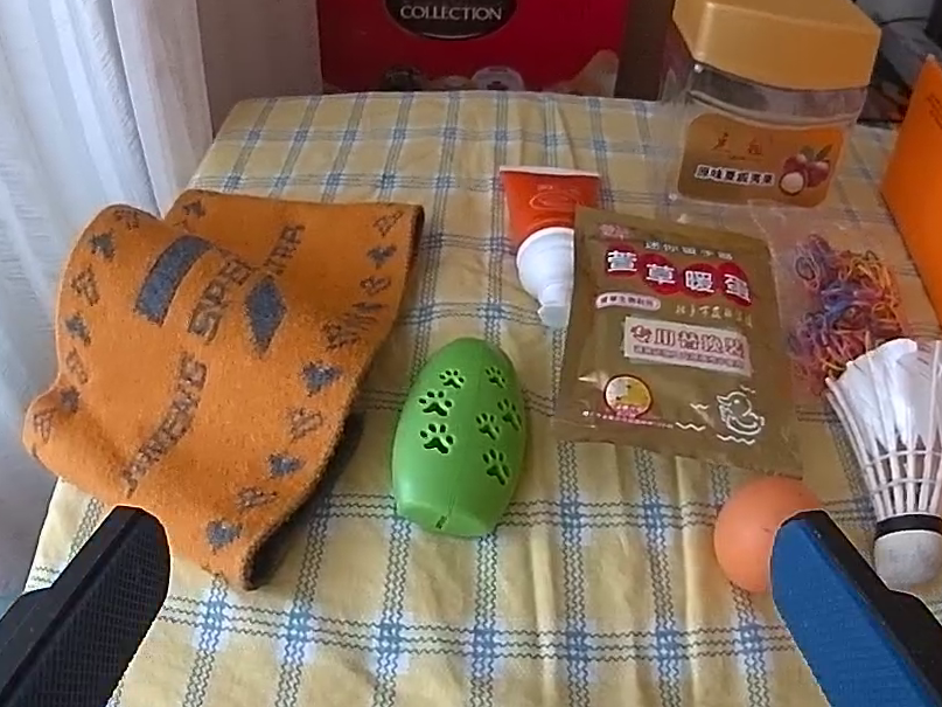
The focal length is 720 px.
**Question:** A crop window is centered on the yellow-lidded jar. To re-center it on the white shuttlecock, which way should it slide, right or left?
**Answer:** right

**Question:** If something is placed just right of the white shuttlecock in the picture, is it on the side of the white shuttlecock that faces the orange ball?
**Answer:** no

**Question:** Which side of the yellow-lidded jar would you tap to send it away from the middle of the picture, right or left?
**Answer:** left

